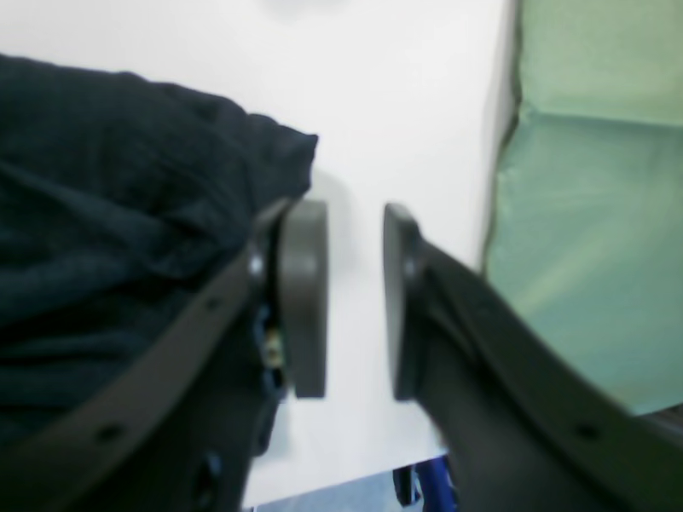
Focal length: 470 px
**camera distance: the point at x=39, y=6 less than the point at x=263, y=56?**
yes

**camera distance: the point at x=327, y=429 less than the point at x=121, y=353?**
no

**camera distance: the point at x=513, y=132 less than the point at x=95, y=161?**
no

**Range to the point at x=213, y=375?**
It's about 2.9 inches away.

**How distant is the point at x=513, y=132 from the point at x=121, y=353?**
Close to 8.5 inches.

